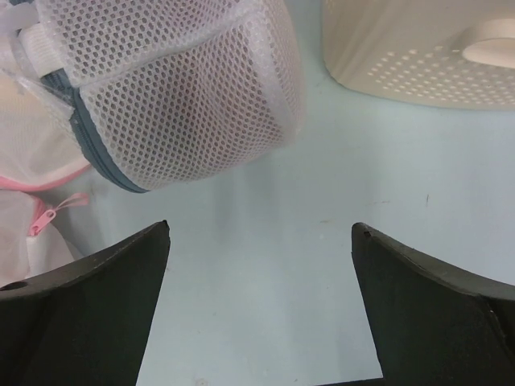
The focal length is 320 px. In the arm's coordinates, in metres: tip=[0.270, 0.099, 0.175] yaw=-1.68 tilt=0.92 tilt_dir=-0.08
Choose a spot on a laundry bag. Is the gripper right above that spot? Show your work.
Laundry bag: pixel (181, 88)
Going straight down, the gripper lands at: (268, 218)
Error right in the image ~ -0.046 m
Error up in the image ~ 0.081 m
Image right, in the arm's axes = (cos(yaw), sin(yaw)) = (cos(-1.68), sin(-1.68)) = (-0.109, -0.994)
Image up, in the arm's axes = (-sin(yaw), cos(yaw)) = (0.994, -0.109)
Move = error right * image right + error up * image up = -0.046 * (-0.109, -0.994) + 0.081 * (0.994, -0.109) = (0.086, 0.037) m
Goal = tip + move = (0.270, 0.099) + (0.086, 0.037) = (0.356, 0.136) m
Distance to move = sqrt(0.086**2 + 0.037**2) = 0.094 m
Lined up (within 0.02 m)? 0.094 >= 0.02, so no
